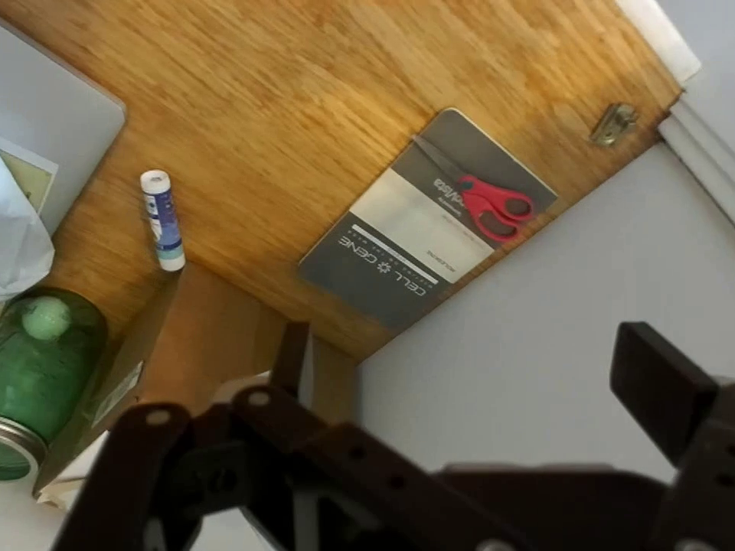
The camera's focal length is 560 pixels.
Question: Please identify which of the cardboard box at x=209, y=329 and the grey laptop at x=56, y=92 is nearest the camera.
Answer: The grey laptop

Question: Please give distance of the plastic bag at x=10, y=222 from the wooden desk at x=262, y=130.
Answer: 216 mm

Question: Who is nearer to the camera, the plastic bag at x=10, y=222 or the surface at x=316, y=371?
Answer: The plastic bag at x=10, y=222

Question: does the green jar at x=25, y=375 exceed 600 mm in distance from the camera
Yes or no?
Answer: No

Question: Guess how far the notebook at x=427, y=222 is from the lens.
Answer: 499 mm

Question: How far do you reckon the notebook at x=427, y=222 is from the green jar at x=25, y=375?
Answer: 376 mm

